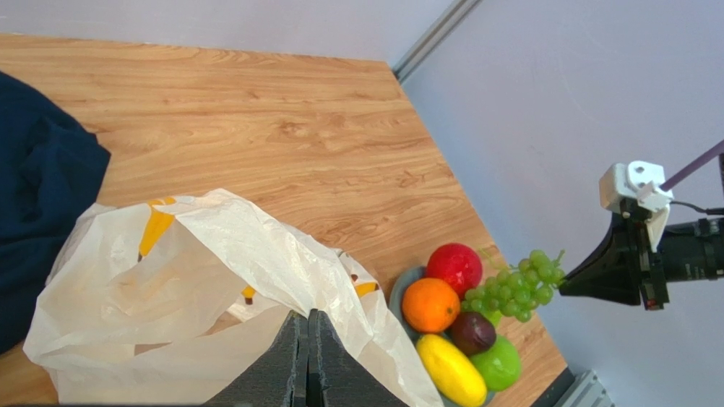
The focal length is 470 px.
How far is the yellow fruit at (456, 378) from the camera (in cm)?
59.1
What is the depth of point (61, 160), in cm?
44.9
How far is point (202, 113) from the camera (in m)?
0.637
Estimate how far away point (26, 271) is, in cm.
39.0
